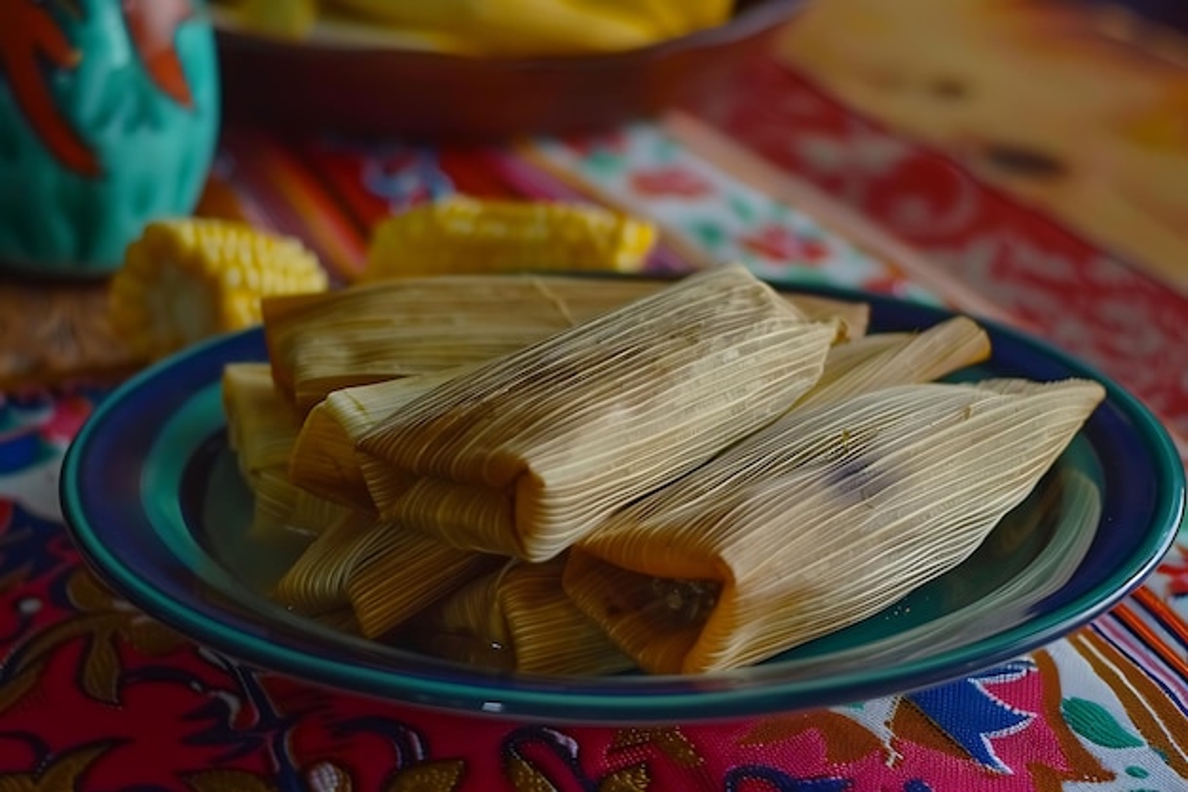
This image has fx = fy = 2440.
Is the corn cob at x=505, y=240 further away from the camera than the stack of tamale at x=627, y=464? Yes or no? Yes.
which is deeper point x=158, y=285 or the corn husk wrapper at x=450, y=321 Point x=158, y=285.
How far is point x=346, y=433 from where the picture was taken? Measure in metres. 0.539 m.
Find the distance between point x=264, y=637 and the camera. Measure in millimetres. 496 mm.
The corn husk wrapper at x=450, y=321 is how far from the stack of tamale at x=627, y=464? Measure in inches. 3.5 in.
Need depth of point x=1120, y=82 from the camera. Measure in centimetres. 98.5 cm.
